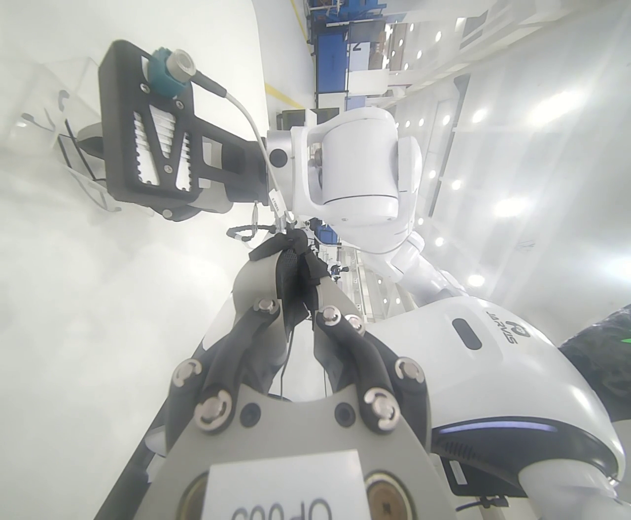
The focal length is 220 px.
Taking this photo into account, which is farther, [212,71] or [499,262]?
[499,262]

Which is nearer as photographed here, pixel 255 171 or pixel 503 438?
pixel 255 171

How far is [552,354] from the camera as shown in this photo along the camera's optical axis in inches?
13.86

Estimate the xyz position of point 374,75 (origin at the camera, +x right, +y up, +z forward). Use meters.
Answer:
(1.666, 4.266, 5.132)

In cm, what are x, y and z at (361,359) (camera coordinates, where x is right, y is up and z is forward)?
(1.9, -3.3, 7.3)

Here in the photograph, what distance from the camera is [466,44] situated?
436.3 cm

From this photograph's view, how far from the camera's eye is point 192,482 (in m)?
0.049

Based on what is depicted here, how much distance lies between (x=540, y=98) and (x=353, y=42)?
3.511 m

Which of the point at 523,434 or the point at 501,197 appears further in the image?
the point at 501,197

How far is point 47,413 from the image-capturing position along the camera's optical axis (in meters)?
0.184

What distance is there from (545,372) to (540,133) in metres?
5.619

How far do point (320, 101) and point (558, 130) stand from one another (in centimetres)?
443.2

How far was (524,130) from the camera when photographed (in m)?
4.003

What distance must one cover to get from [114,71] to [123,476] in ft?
1.286

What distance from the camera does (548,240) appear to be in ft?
12.476

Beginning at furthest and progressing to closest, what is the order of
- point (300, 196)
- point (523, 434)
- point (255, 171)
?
point (523, 434) → point (300, 196) → point (255, 171)

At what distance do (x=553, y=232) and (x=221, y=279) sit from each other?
18.197 feet

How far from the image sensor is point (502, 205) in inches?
173.46

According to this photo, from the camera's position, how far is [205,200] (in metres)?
0.203

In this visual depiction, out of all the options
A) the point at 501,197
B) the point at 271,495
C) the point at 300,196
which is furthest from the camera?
the point at 501,197

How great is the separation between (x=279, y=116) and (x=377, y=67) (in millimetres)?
3915

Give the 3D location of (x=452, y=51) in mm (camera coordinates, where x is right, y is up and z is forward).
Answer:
(3139, 4343, 4623)

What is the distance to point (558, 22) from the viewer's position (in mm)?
3494
